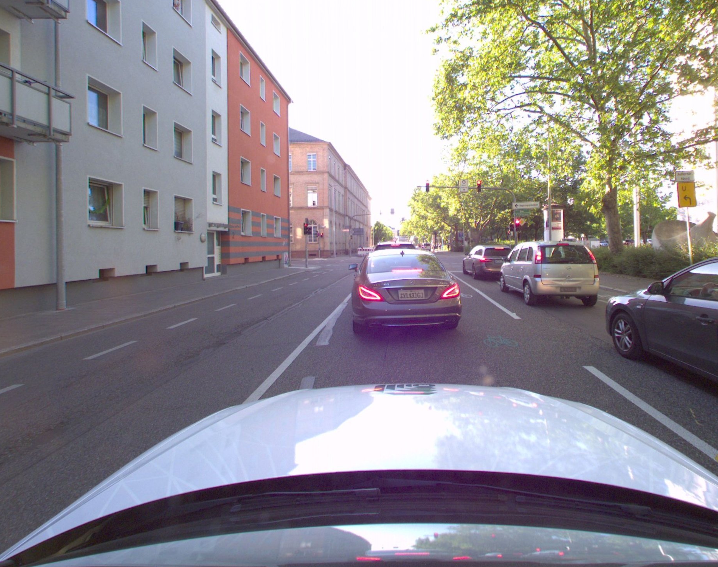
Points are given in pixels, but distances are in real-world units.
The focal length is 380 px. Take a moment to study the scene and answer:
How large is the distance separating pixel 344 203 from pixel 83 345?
5092 centimetres

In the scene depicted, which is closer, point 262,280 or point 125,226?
point 125,226

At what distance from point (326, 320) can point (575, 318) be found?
5.05 metres

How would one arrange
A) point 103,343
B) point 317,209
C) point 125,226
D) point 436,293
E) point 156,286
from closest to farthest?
point 436,293 → point 103,343 → point 125,226 → point 156,286 → point 317,209

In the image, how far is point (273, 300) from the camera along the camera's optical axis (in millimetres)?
11405

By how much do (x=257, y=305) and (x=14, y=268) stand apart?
5.08 metres

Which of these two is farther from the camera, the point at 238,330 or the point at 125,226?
the point at 125,226

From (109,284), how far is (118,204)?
2.37 m

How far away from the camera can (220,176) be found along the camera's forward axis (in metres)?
18.1

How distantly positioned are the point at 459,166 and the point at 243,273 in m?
40.4

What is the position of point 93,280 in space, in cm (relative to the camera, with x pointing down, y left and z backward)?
(-15, 741, -1158)

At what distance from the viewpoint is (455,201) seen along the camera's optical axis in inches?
1899

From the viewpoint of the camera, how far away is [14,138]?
8.63 metres

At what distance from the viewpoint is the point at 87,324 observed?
861 centimetres

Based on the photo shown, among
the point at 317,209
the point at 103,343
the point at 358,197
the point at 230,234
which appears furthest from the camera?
the point at 358,197

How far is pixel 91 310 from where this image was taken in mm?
10155

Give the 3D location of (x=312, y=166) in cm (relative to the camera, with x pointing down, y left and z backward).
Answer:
(-1378, 541, -4441)

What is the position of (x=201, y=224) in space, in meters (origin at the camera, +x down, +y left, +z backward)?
(-2.51, 6.50, -16.44)

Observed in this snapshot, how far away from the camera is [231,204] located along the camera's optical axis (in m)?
19.0

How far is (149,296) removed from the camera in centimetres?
1247

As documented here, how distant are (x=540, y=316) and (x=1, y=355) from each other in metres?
9.22

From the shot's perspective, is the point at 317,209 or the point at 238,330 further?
the point at 317,209

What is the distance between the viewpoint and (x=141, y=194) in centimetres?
1283
